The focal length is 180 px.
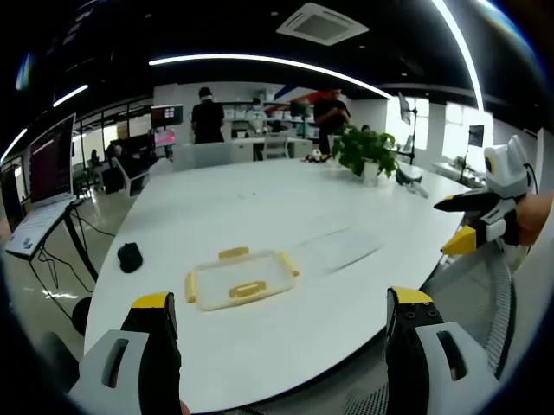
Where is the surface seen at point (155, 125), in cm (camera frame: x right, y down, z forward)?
(-190.3, -124.5, 207.8)

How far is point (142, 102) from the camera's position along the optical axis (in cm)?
310.2

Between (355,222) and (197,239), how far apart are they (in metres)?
0.432

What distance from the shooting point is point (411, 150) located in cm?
180.5

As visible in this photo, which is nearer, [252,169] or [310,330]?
[310,330]

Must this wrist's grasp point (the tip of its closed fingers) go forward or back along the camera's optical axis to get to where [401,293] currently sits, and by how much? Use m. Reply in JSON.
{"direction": "back", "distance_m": 0.041}

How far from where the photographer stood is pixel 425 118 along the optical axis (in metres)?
3.490

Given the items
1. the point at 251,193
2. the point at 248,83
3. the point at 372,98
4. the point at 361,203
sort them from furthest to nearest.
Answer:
the point at 372,98 > the point at 248,83 > the point at 251,193 > the point at 361,203

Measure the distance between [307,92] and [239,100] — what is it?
7.413 feet

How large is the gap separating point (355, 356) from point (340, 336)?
0.042m

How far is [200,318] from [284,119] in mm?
5160

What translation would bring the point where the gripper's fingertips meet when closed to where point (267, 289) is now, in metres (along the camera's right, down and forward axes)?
(-0.021, 0.089, 0.171)

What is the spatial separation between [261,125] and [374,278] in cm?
414.5

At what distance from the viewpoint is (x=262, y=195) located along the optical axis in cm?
67.8

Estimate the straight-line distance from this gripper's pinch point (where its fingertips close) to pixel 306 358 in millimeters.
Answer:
162

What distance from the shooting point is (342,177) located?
93.6 centimetres

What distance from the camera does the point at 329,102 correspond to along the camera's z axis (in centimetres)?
193.3

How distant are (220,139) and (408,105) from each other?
2.529 metres

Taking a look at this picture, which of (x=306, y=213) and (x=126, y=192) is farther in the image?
(x=126, y=192)

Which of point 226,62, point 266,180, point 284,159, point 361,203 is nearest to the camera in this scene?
point 361,203

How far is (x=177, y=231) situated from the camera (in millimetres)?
442

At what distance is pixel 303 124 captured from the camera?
3953 mm

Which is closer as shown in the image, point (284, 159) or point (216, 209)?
point (216, 209)

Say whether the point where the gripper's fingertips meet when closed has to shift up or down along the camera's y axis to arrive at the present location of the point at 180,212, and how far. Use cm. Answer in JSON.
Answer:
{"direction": "up", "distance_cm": 3.8}

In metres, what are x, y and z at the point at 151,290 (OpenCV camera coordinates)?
(-0.247, 0.154, 0.257)

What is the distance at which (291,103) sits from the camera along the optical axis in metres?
3.684

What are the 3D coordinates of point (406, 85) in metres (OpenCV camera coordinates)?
(3.290, -3.258, 3.172)
